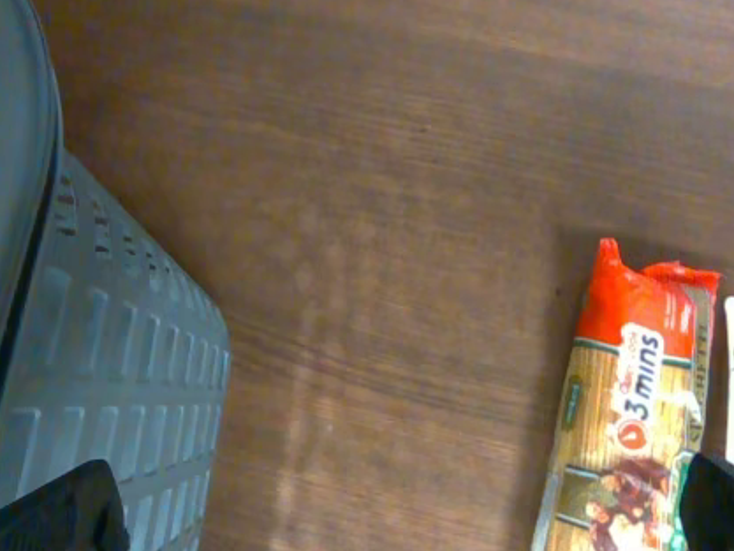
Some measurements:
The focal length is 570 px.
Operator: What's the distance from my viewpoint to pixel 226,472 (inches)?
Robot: 14.7 inches
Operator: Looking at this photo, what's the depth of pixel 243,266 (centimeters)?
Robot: 40.7 centimeters
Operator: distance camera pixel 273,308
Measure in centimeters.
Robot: 39.7 centimeters
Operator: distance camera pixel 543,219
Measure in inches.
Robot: 15.4 inches
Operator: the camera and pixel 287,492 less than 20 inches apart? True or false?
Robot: true
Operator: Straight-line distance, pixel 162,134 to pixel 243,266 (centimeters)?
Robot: 12.4 centimeters
